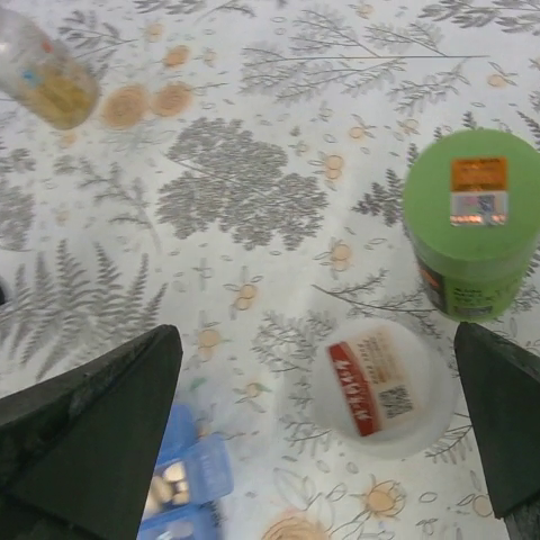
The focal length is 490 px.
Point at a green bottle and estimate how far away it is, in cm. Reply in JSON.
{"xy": [478, 186], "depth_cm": 16.4}
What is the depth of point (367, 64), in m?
0.319
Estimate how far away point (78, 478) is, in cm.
8.8
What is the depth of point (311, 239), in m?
0.293
